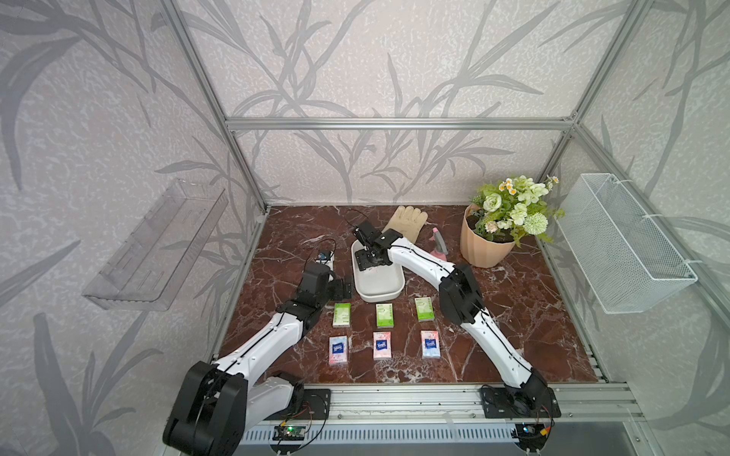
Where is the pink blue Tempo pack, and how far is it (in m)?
(338, 345), 0.824 m
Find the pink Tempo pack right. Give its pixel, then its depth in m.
(381, 339), 0.835 m
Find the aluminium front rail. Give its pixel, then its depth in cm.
(388, 405), 76.1 cm
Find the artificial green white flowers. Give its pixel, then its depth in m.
(495, 213), 0.839 m
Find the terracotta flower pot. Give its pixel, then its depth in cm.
(484, 253), 92.4 cm
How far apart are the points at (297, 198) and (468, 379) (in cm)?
95.6
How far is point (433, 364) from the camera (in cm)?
81.9
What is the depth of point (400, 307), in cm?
93.2
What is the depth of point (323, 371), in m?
0.808
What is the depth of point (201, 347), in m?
0.864
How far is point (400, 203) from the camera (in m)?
1.247
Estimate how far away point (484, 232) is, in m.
0.938
